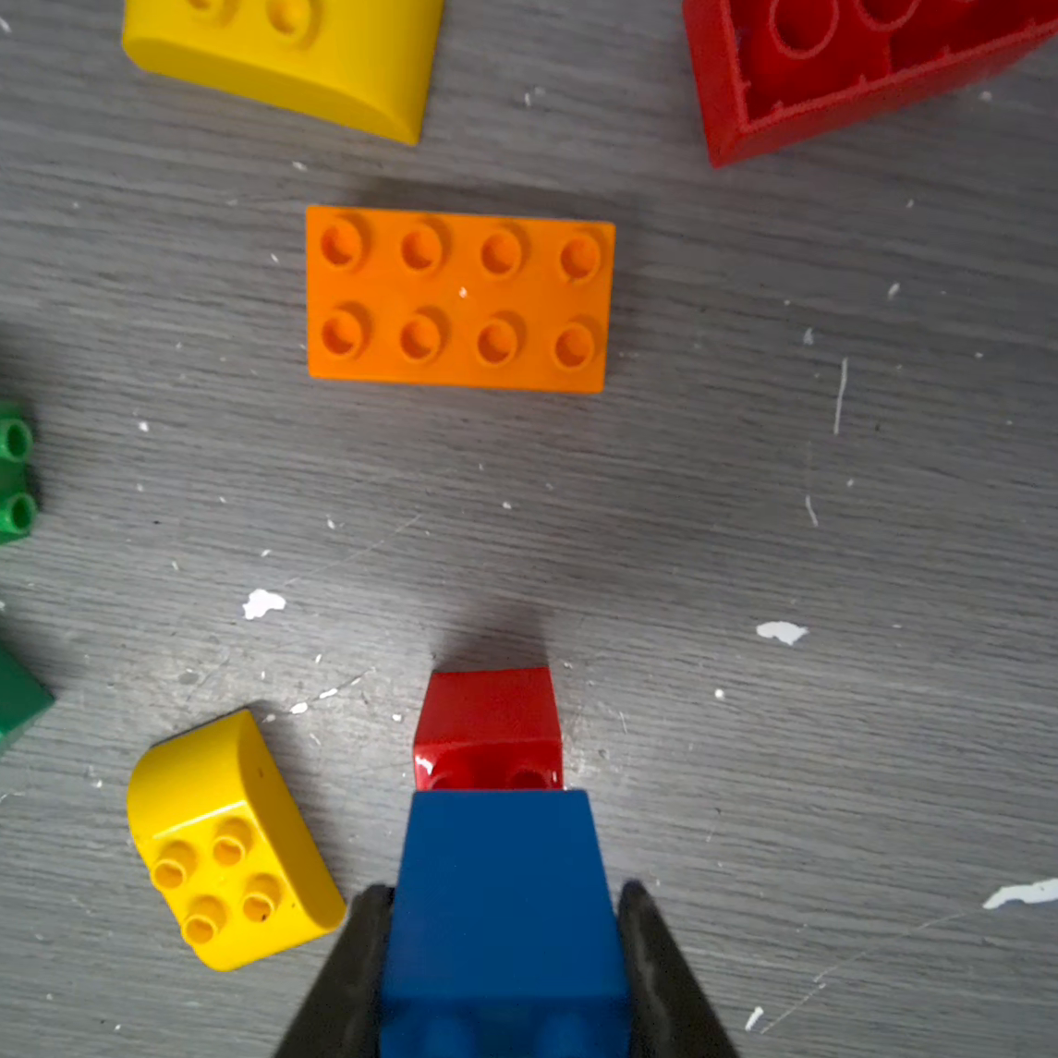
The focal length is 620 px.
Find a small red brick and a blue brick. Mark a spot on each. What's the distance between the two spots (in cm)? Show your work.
Small red brick: at (490, 717), depth ≈ 13.8 cm
Blue brick: at (502, 844), depth ≈ 9.5 cm
Gap across the image ≈ 0.9 cm
Depth gap = 13.8 - 9.5 = 4.3 cm
Distance = √(gap across the image² + depth gap²) = √(0.9² + 4.3²) = 4.4 cm
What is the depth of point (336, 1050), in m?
0.064
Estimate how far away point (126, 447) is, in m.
0.152
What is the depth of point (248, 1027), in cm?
18.5
